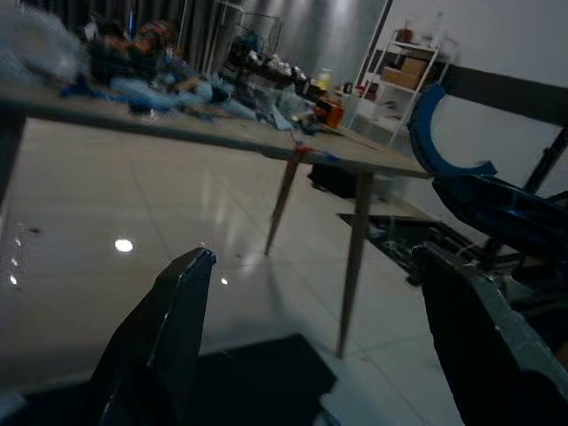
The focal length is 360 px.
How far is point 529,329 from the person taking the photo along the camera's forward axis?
71 millimetres

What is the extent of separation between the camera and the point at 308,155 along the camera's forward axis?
819mm

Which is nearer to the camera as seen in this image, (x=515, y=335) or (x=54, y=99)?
(x=515, y=335)

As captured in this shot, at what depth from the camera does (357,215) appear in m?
1.132

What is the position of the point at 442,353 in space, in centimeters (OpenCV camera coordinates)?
(3.9, 3.6, 9.0)

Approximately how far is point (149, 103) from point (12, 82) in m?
0.222

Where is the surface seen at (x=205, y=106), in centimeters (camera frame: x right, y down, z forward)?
(-20.0, -25.3, 86.8)

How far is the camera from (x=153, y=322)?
75 mm

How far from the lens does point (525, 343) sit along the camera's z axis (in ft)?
0.221

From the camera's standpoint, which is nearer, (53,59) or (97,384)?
(97,384)

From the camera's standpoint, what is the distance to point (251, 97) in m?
1.013

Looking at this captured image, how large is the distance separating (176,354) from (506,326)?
6.8 cm

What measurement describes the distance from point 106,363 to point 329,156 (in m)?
0.799

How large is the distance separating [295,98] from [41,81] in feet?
2.053

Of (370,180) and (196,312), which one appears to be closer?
(196,312)

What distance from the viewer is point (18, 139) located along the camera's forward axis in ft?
2.038

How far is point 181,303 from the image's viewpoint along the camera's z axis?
8.4 cm

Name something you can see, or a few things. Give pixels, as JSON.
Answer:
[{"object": "tiled floor", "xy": [106, 240]}, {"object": "blue strip", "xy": [426, 134]}]
